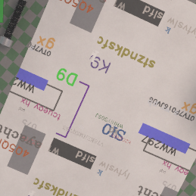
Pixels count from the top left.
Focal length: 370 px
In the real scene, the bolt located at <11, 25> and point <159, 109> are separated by 6.9 inches, point to point.
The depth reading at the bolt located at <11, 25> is 14.3 inches.
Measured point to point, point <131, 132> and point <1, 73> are 5.9 inches apart.
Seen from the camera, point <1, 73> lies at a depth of 14.9 inches.
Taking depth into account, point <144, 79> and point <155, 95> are 0.8 inches apart.
